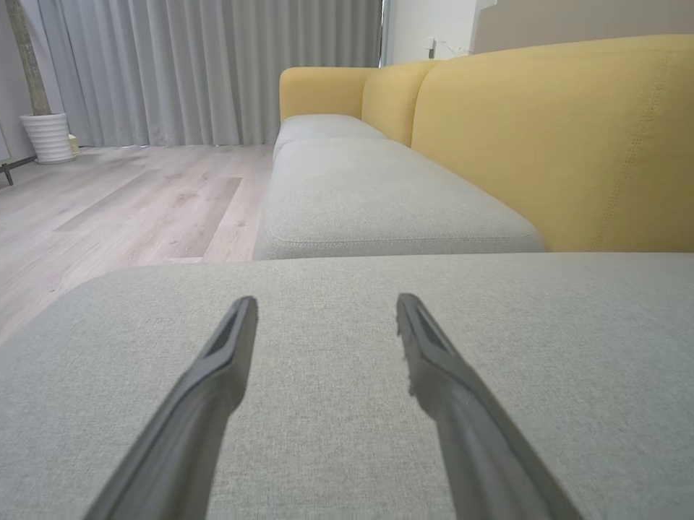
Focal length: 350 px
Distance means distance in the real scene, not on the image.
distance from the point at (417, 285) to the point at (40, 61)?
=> about 13.3 feet
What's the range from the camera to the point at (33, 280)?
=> about 3.6 feet
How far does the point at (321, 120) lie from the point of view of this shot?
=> about 7.4 feet
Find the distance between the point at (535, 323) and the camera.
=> about 1.1 feet
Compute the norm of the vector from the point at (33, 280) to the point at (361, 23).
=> about 11.1 feet
